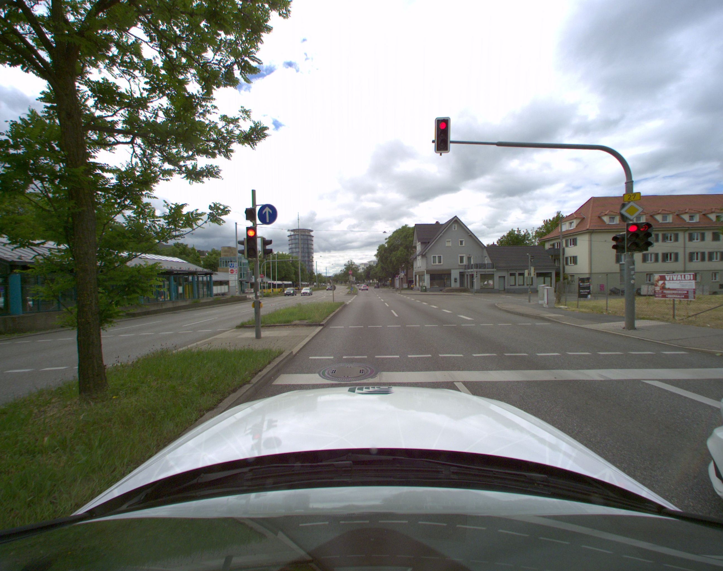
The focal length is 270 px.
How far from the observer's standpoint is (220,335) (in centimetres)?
838

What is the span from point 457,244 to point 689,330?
37.3 meters

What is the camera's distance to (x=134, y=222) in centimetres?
389

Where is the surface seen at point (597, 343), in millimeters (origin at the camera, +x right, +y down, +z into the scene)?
(5794, 1466, 6794)

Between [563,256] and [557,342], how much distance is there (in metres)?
40.3

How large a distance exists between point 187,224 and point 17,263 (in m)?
14.6

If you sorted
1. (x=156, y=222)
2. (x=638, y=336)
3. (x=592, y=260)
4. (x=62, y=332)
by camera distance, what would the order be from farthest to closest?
(x=592, y=260) → (x=62, y=332) → (x=638, y=336) → (x=156, y=222)

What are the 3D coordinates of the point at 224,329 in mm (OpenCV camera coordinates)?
(-5183, 1653, 9867)

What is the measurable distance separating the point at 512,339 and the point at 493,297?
88.7 ft

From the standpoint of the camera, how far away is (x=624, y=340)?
713cm

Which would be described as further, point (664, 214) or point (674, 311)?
point (664, 214)

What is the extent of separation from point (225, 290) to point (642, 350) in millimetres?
35775

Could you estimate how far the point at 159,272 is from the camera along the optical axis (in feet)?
11.9

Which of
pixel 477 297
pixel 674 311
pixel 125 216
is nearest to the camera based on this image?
pixel 125 216

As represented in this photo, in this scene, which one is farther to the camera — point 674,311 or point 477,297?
point 477,297

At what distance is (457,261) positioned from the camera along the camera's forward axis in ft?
143

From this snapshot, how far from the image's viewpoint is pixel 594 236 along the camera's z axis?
129 feet

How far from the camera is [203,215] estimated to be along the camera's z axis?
4043mm

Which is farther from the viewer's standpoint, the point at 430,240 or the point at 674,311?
the point at 430,240

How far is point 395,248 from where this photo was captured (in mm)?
60583

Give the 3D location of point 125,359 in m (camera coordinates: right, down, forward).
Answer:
(-5.36, 1.66, 6.02)

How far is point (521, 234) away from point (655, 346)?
49.2m

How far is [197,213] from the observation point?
396 cm
